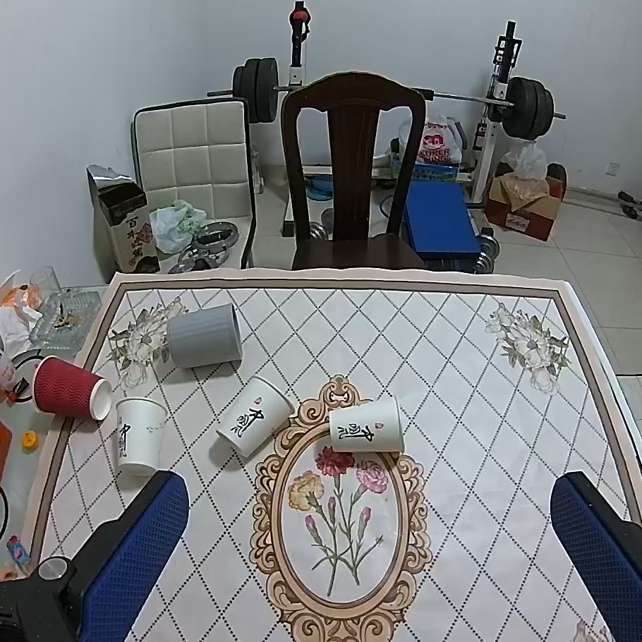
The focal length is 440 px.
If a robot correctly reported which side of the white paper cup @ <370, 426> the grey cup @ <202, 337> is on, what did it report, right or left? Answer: Left.
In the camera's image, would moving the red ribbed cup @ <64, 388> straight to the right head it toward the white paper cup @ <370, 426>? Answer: Yes.
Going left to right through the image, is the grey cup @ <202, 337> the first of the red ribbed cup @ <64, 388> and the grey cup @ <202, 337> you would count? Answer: No.
